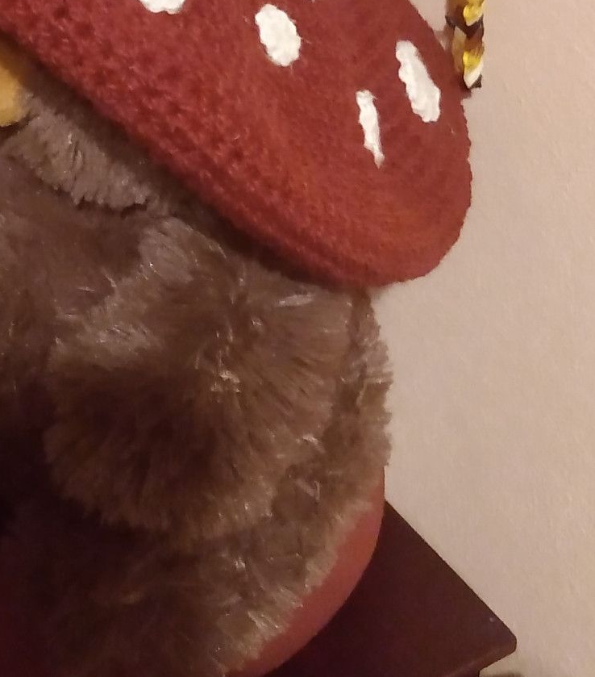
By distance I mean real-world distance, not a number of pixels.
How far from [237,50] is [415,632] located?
376mm

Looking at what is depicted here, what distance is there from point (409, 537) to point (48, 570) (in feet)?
0.93

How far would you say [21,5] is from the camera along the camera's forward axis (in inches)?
13.5

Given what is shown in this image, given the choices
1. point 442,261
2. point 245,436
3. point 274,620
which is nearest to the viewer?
point 245,436

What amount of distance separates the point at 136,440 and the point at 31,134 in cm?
12

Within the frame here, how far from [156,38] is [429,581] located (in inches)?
16.1

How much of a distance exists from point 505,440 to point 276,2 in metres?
0.32

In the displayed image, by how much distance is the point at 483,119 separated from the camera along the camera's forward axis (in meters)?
0.57

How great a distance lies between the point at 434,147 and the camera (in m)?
0.49

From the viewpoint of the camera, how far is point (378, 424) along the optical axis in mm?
539

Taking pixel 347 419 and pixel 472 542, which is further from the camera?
pixel 472 542

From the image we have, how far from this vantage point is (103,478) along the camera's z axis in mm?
415

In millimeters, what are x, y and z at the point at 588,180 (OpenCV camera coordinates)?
(133, -74, 539)

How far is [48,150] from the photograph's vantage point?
1.35 ft

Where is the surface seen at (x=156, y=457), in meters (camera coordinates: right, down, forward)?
(-0.05, 0.04, 0.41)

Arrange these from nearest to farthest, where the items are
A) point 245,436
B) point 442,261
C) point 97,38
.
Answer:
point 97,38
point 245,436
point 442,261

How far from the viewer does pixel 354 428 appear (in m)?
0.53

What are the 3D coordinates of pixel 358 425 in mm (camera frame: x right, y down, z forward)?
(26, 38, 528)

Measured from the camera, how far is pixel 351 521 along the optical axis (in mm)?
545

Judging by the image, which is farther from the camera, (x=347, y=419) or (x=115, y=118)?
(x=347, y=419)

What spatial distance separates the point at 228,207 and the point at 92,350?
0.08 m

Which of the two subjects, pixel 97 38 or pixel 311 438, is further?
pixel 311 438

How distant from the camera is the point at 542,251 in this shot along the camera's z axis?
58cm
